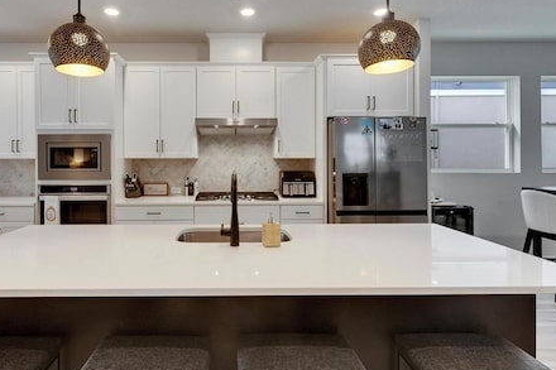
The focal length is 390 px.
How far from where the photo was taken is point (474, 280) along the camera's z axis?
146 cm

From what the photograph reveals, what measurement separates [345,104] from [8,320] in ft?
11.0

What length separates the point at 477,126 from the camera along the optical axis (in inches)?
203

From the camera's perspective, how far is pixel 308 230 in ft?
7.64

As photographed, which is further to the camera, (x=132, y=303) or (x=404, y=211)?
(x=404, y=211)

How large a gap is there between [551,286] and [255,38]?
11.5 feet

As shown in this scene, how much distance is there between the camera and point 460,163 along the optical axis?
5.16 metres

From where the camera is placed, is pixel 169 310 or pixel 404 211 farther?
pixel 404 211

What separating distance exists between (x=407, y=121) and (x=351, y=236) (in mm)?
2121

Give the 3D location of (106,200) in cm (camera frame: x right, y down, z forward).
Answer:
(-167, 15, 367)

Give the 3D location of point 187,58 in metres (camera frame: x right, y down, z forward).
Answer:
(-1.06, -1.47, 4.38)

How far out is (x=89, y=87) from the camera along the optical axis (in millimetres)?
3622

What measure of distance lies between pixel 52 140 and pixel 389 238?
322cm

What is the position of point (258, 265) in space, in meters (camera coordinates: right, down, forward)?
(-0.08, 0.31, 1.55)

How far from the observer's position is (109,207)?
3.68 meters

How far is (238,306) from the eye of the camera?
1724mm

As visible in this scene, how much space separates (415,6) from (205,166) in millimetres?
2636

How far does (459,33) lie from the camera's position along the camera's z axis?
4.54 metres

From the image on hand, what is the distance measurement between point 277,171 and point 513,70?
3.17m

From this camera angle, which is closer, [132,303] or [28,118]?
[132,303]

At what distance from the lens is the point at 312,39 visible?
444 centimetres
